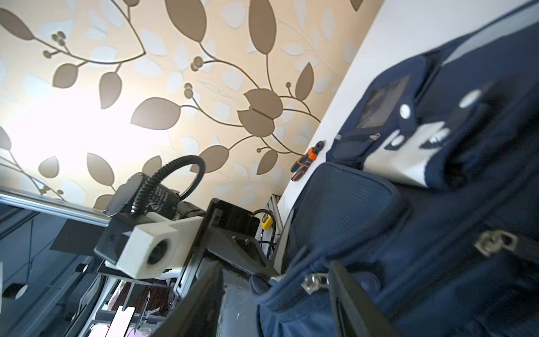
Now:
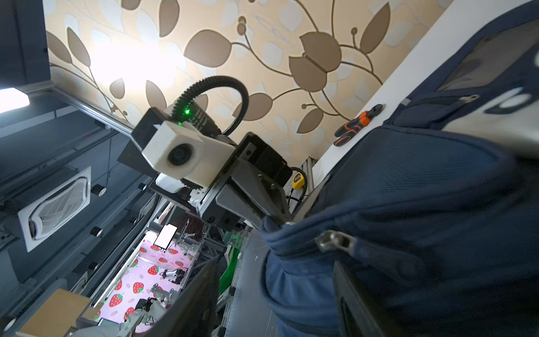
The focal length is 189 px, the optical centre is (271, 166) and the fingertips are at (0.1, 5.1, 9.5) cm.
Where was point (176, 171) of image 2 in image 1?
[155, 269]
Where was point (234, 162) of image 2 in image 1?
[205, 232]
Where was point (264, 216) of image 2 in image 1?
[249, 276]
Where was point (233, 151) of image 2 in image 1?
[201, 221]
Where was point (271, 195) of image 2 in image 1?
[248, 251]
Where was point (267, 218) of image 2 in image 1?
[253, 278]
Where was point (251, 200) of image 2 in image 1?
[233, 266]
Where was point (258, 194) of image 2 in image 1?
[238, 257]
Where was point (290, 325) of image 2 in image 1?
out of view
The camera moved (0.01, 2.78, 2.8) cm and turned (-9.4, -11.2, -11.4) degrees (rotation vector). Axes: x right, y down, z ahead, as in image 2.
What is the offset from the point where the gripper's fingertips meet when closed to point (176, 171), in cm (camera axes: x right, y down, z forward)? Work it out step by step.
In image 1: (155, 269)
Lens distortion: small, but non-square pixels can throw off triangulation
Depth ≈ 16.4 cm
Right of the camera = (x − centre x) × depth ÷ focal length = (176 − 271) × 16.4 ÷ 189 = -8.2 cm
Down from the camera = (y − centre y) × depth ÷ focal length = (171 − 166) × 16.4 ÷ 189 = 0.4 cm
From the fingertips = (right, down, depth) − fingertips = (-8.2, 0.4, 16.4) − (0.1, 5.1, 9.5) = (-8.3, -4.7, 6.9) cm
Is that point where the fingertips would close? no
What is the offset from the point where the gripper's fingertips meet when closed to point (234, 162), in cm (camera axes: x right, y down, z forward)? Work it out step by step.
In image 1: (205, 232)
Lens distortion: small, but non-square pixels can throw off triangulation
Depth ≈ 21.7 cm
Right of the camera = (x − centre x) × depth ÷ focal length = (234 − 271) × 21.7 ÷ 189 = -4.2 cm
Down from the camera = (y − centre y) × depth ÷ focal length = (162 − 166) × 21.7 ÷ 189 = -0.5 cm
From the fingertips = (right, down, depth) − fingertips = (-4.2, -0.5, 21.7) − (0.1, 5.1, 9.5) = (-4.3, -5.6, 12.2) cm
Is that point where the fingertips would close? no
